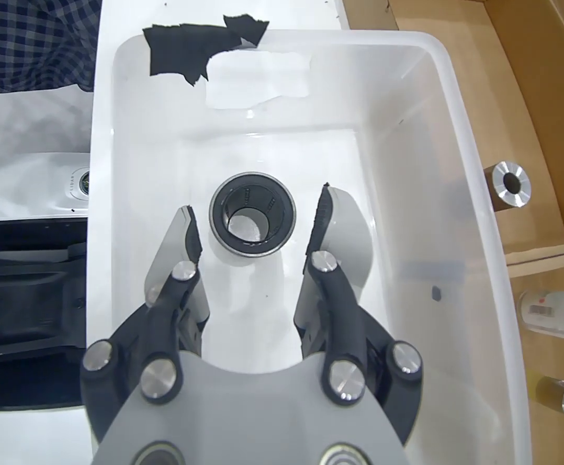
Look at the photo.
[INFO] sensor-to-surface at (x=387, y=126) distance: 20 cm
[INFO] sensor-to-surface at (x=263, y=7) distance: 24 cm
[INFO] sensor-to-silver bushing at (x=511, y=185) distance: 20 cm
